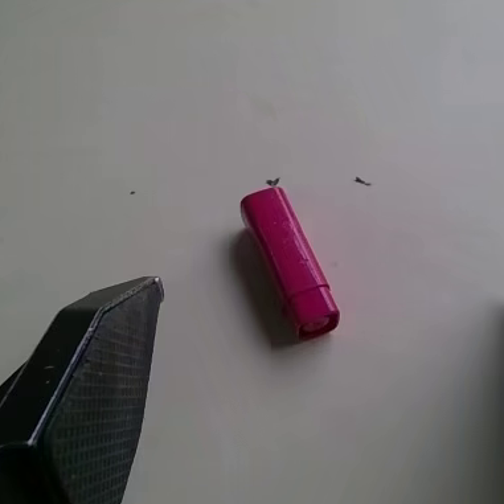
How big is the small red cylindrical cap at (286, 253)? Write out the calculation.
Physical size ~ 3.3 cm
Opposite edges: (258, 192), (323, 334)
Apparent size = sqrt((323 - 258)**2 + (334 - 192)**2) = 156 px
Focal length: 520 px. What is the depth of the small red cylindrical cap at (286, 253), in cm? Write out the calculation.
Distance = focal length * physical size / apparent size = 520 * 3.3 / 156 = 11.0 cm
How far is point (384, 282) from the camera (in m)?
0.11
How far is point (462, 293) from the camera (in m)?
0.11
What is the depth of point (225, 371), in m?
0.10
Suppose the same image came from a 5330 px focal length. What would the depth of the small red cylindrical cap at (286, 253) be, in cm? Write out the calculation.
Distance = focal length * physical size / apparent size = 5330 * 3.3 / 156 = 112.8 cm
